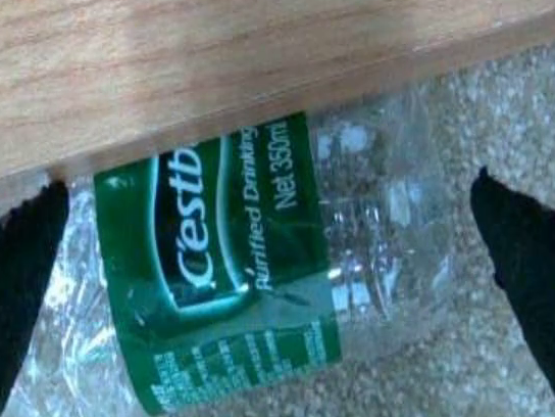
(1) how wide the green label is?
(A) 2 centimeters (B) 5 centimeters (C) 3 centimeters
Solution: B
(2) Could you estimate how far the green label is from the camera?
(A) 45 centimeters (B) 6 centimeters (C) 23 centimeters (D) 12 centimeters
Solution: D
